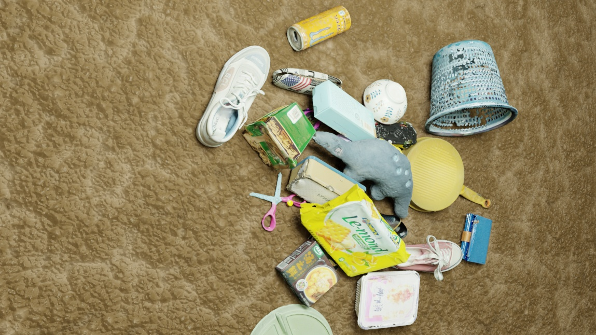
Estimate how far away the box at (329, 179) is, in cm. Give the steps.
Edges: (308, 157), (364, 191)
Physical span ≈ 14.8 cm
Span in pixels = sqrt((364 - 308)^2 + (191 - 157)^2) = 66 px
Focal length ≈ 480 px
Distance from the camera = focal length * physical span / span in pixels = 480 * 14.8 / 66 = 107.6 cm
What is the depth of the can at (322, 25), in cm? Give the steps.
Edges: (288, 41), (349, 14)
Physical span ≈ 15.1 cm
Span in pixels = sqrt((349 - 288)^2 + (41 - 14)^2) = 67 px
Distance from the camera = focal length * physical span / span in pixels = 480 * 15.1 / 67 = 108.2 cm
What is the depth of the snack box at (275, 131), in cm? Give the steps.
Edges: (259, 155), (309, 120)
Physical span ≈ 13.0 cm
Span in pixels = sqrt((309 - 259)^2 + (155 - 120)^2) = 61 px
Distance from the camera = focal length * physical span / span in pixels = 480 * 13.0 / 61 = 102.3 cm
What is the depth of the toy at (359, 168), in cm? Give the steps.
Edges: (315, 132), (407, 215)
Physical span ≈ 28.9 cm
Span in pixels = sqrt((407 - 315)^2 + (215 - 132)^2) = 124 px
Distance from the camera = focal length * physical span / span in pixels = 480 * 28.9 / 124 = 111.9 cm
